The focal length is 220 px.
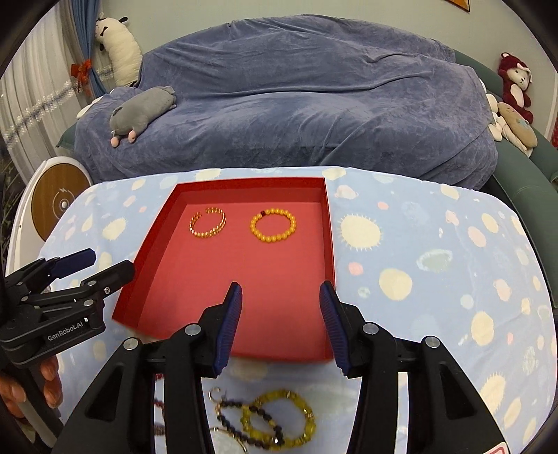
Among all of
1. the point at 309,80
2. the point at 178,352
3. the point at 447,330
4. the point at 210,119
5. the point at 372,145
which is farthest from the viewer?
the point at 309,80

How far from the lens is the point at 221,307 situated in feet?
0.31

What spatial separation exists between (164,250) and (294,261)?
196 millimetres

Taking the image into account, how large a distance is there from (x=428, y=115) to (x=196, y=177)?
0.97 m

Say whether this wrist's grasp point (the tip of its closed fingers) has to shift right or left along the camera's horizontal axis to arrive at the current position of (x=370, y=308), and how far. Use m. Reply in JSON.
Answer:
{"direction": "right", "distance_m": 0.103}

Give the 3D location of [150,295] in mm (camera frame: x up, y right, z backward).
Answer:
(-82, -177, -250)

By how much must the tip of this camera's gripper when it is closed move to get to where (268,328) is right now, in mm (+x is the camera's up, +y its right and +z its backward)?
(-64, -14, -91)

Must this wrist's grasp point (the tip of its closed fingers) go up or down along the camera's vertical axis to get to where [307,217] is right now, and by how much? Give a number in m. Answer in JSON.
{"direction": "up", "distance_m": 0.063}

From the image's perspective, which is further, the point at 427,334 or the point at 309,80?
the point at 309,80

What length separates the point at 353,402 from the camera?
0.16 meters

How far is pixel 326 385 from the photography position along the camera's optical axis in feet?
0.57

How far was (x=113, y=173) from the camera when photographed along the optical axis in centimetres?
86.3

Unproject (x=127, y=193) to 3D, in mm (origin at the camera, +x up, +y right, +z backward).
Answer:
(98, -367, -418)

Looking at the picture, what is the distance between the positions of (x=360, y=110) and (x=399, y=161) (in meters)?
0.27

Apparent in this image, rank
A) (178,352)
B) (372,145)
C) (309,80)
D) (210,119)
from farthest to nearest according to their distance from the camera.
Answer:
(309,80), (210,119), (372,145), (178,352)

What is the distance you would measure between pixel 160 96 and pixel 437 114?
141.2 centimetres

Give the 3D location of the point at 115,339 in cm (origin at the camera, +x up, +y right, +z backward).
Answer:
(-14.3, -22.5, -20.5)

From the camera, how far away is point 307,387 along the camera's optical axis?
0.18 meters

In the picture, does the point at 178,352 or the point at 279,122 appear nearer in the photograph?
the point at 178,352

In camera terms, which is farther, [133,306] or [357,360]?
[133,306]

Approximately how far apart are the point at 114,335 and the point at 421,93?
1358 millimetres

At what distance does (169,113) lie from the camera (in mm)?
920

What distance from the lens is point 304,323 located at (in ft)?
0.72

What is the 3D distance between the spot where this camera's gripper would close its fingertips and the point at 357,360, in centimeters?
7.0

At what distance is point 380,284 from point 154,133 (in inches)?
40.66

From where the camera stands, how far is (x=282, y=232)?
0.30m

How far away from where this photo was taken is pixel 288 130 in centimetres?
72.6
